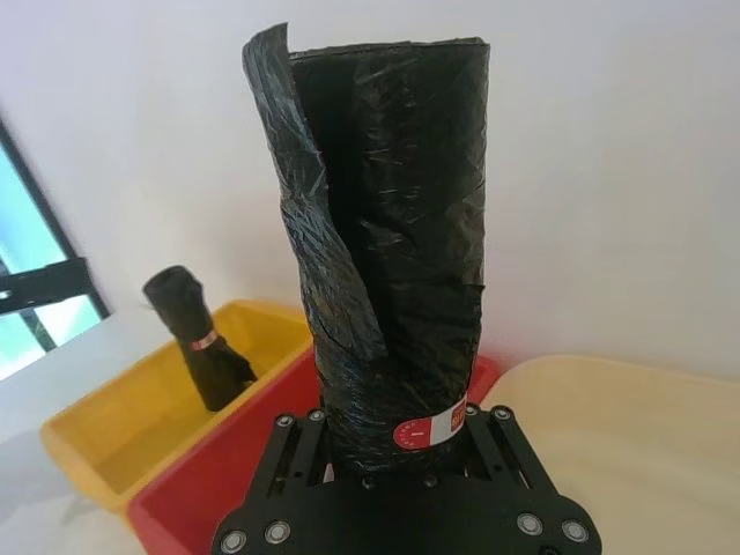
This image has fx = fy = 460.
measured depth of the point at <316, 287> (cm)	10.1
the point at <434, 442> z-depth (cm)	11.4
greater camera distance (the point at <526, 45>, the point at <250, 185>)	point at <250, 185>
